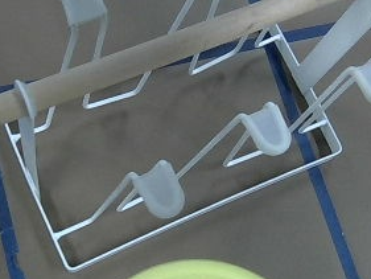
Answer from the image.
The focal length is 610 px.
whether the wooden dowel @ (213, 32) is farther from the viewer than the rack @ (172, 123)
Return a boolean. Answer: false
Tell me if the spot at (3, 78) is beyond 320 millimetres from the camera. Return a boolean. Answer: true
Judging from the image, how far is the spot at (130, 257) from the wooden dowel @ (213, 32)? Give it in mm. Roughly is fine. Tell me briefly. Answer: Straight line: 196 millimetres.
What's the camera depth reading for the spot at (28, 49)? Give it in mm. Roughly is fine. Answer in a sentence. Answer: I'd estimate 477 millimetres.
camera distance: the spot at (130, 257) less than the spot at (156, 274)? Return a boolean. Answer: false
Depth to the spot at (4, 158), please. Give it in mm. Roughly is fine. Tell me briefly. Answer: Approximately 445 millimetres.
